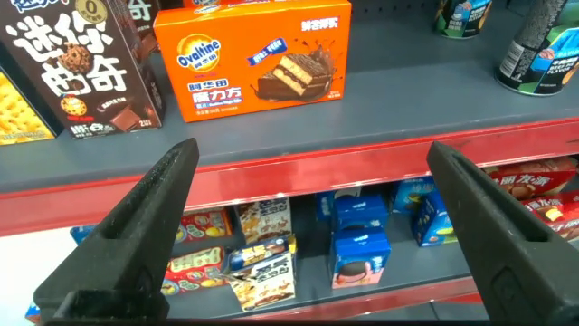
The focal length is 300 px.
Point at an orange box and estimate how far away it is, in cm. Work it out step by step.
Pixel: (256, 54)
Edges: (166, 67), (348, 43)
Span in pixels = √((348 − 166)² + (67 − 43)²) = 184 px
True span ≈ 17.0 cm
Distance from the camera = focal length × true span ÷ span in pixels = 300 × 17.0 ÷ 184 = 27.7 cm
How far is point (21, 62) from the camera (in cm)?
24.6
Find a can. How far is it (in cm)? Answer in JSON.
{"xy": [461, 14], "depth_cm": 41.6}
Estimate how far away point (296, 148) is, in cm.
28.4
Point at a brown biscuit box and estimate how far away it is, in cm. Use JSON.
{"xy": [71, 37], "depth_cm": 23.5}
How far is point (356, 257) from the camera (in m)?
0.514
